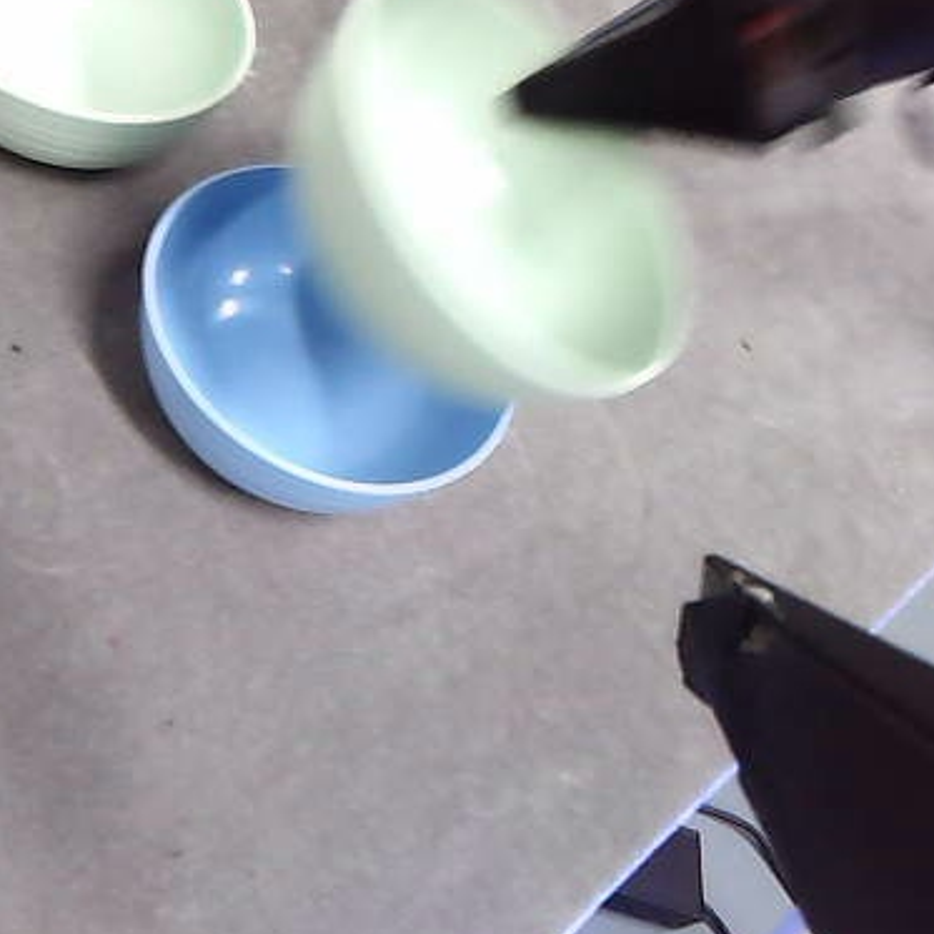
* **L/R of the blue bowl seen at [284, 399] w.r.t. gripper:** Left.
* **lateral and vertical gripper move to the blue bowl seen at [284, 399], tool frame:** Left: 0.01 m, down: 0.09 m.
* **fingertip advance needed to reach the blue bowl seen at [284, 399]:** 0.28 m.
